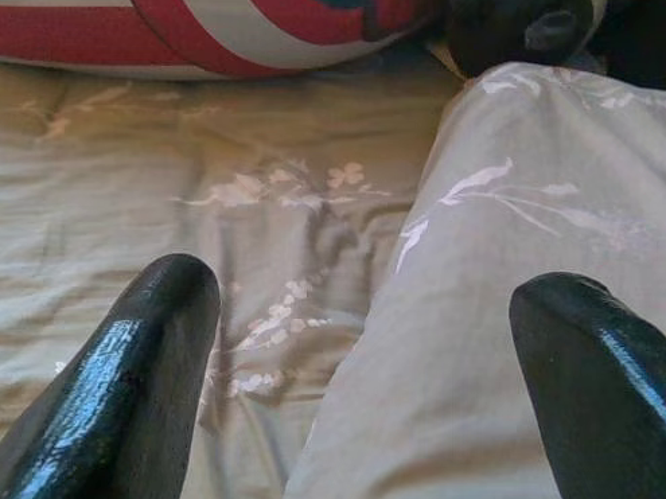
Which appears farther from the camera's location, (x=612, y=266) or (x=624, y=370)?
(x=612, y=266)

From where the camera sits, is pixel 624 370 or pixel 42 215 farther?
pixel 42 215

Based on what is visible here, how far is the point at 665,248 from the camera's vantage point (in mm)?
388

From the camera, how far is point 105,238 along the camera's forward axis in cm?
47.1

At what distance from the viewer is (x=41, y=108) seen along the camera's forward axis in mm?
588

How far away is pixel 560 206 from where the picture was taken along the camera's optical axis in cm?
42.1

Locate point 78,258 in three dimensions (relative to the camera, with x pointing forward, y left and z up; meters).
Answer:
(0.451, 0.215, -0.008)

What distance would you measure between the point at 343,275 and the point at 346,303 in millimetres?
33

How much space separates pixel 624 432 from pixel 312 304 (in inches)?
14.95

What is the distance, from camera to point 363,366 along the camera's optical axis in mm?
329

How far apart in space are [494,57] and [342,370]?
453mm

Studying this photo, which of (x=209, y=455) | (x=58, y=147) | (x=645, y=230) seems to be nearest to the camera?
(x=209, y=455)

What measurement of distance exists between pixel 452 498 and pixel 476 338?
0.336 feet

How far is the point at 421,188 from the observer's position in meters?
0.518

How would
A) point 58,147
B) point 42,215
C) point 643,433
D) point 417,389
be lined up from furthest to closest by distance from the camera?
point 58,147 > point 42,215 > point 417,389 > point 643,433

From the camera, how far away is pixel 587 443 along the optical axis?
0.080 metres

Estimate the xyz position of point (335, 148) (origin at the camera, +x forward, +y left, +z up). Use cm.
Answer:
(61.3, -0.2, 11.4)

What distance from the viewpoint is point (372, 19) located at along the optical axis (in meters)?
0.626

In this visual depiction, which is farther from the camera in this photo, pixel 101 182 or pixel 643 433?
pixel 101 182

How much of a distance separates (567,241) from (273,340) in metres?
0.229

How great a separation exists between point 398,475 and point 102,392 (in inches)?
8.36

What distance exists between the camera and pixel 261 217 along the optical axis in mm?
519

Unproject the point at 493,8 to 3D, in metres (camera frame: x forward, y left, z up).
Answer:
(0.612, -0.179, 0.270)
